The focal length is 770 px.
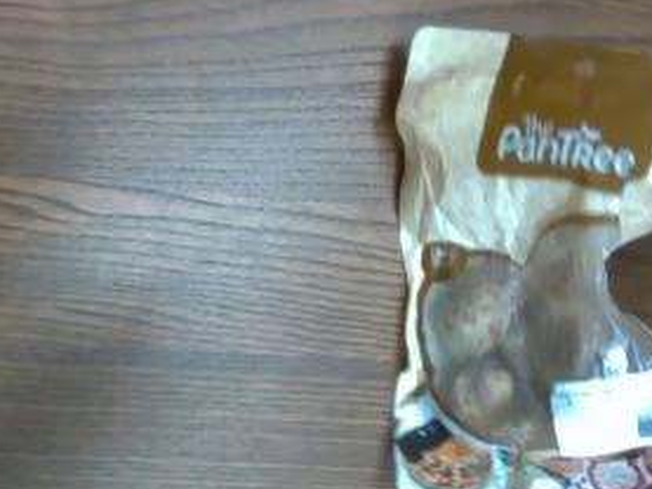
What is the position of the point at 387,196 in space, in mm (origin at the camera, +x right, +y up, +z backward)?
(29, 23, -376)

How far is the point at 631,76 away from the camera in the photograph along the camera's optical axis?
330 mm

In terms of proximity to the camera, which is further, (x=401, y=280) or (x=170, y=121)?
(x=401, y=280)

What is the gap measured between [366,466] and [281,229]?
0.399 feet

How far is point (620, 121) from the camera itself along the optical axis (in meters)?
0.331

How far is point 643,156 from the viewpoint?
32.8 centimetres

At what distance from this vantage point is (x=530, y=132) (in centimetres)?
34.3

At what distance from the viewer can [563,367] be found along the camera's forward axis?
353 mm

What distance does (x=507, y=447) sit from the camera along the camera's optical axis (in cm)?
36.7

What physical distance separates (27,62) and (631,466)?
0.325 metres

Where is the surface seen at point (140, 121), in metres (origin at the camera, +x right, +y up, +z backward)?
(-0.084, 0.055, -0.338)

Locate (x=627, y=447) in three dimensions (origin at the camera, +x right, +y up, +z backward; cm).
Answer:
(13.2, -9.0, -34.7)

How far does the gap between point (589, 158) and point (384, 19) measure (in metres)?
0.119

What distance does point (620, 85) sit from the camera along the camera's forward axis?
0.332 meters

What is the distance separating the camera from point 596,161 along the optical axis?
0.334 m

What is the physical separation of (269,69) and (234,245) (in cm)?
8.4

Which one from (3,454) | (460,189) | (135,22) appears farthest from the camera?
(460,189)

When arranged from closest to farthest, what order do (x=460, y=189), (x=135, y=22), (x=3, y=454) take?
(x=3, y=454)
(x=135, y=22)
(x=460, y=189)

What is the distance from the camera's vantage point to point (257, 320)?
354 mm

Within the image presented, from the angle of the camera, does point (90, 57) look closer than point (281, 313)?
Yes

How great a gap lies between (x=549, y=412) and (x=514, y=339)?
0.118 ft

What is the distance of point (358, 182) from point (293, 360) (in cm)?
9.1

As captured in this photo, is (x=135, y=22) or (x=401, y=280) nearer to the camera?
(x=135, y=22)
